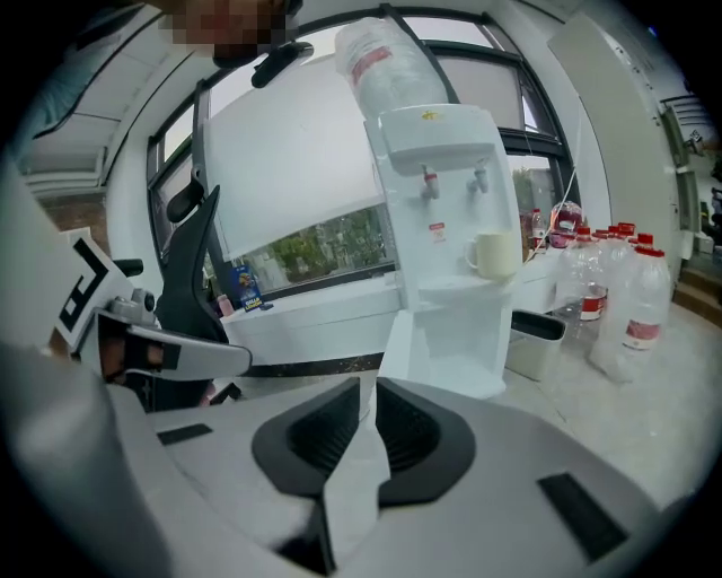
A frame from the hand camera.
Which sits closer to the camera, pixel (270, 211) or the cream mug seen at (492, 254), in this frame? Tell me briefly.
The cream mug seen at (492, 254), by the look of it.

Which sits closer to the camera, pixel (450, 269) or pixel (329, 263), in this frame? Tell me briefly.
Pixel (450, 269), by the look of it.

Which sits closer to the camera, pixel (420, 311) or pixel (270, 305), in this frame? Tell me briefly.
Pixel (420, 311), by the look of it.

Which sits closer to the camera, pixel (401, 324) or pixel (307, 265), in this frame? Tell me briefly.
Pixel (401, 324), by the look of it.

Please determine how far apart pixel (307, 265) and the cream mug seen at (492, 254) are. Report lengths in millimetres. Tell me briefly.
Roughly 987 mm.

